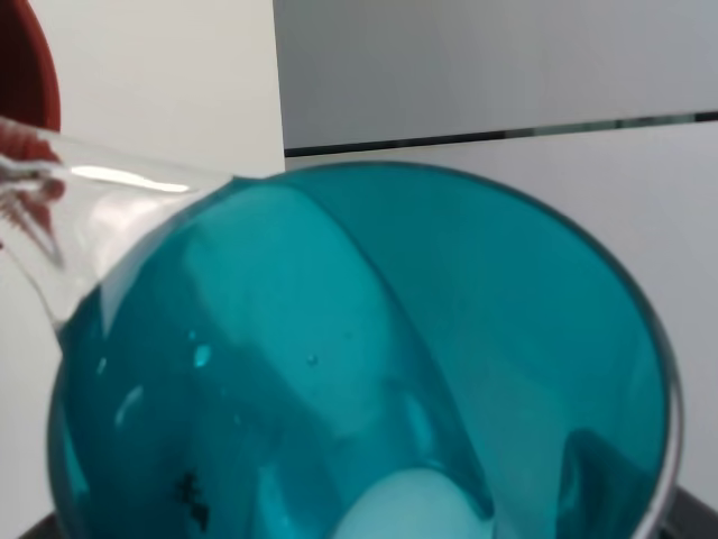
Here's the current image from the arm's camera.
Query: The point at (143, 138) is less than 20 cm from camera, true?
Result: nope
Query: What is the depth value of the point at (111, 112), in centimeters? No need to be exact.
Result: 28 cm.
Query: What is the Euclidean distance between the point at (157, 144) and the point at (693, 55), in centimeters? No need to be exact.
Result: Somewhere around 27 cm.
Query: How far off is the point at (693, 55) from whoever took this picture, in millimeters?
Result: I'd say 353 mm.
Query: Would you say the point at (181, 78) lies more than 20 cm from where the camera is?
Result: yep
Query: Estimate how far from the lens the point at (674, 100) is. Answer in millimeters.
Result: Roughly 356 mm.
